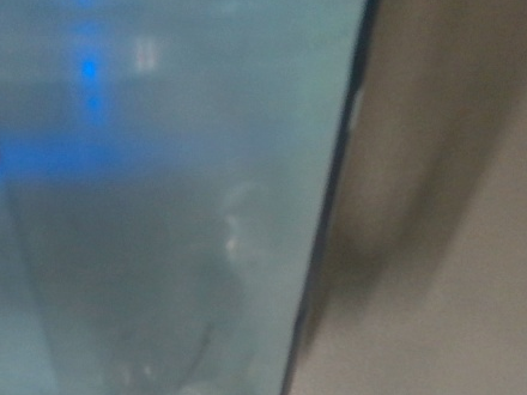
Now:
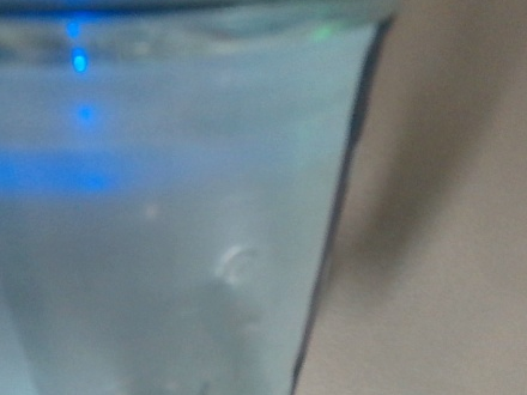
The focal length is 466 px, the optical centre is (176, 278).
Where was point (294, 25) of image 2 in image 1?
out of view
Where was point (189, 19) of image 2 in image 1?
out of view
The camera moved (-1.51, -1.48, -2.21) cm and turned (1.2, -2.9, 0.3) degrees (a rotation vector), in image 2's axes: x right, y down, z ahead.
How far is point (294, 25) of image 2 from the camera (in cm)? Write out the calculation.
In image 1: out of view, so can't triangulate
Depth by eye ≈ 10.6 cm
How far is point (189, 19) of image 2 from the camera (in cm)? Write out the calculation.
In image 1: out of view, so can't triangulate
Depth by eye ≈ 10.4 cm
